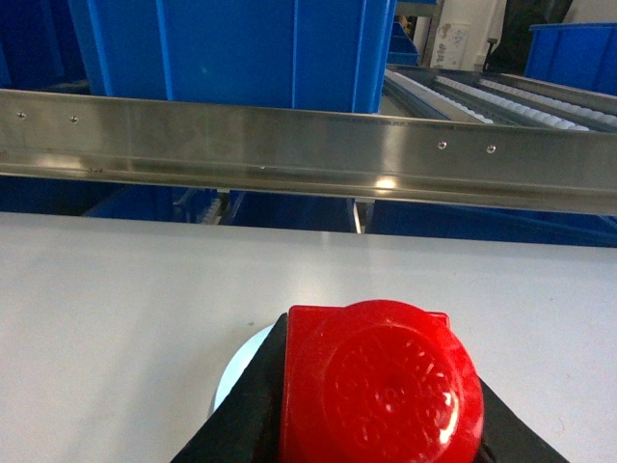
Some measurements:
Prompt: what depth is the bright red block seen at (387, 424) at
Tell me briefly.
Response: Maybe 2.4 inches.

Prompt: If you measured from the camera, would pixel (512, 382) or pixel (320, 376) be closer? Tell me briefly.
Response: Pixel (320, 376) sits closer.

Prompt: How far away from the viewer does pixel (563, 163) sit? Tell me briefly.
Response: 17.7 inches, roughly.

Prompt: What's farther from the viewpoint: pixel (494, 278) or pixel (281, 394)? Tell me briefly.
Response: Pixel (494, 278) is the farther one.

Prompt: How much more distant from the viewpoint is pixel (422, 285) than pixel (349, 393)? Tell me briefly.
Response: About 16.4 inches further away.

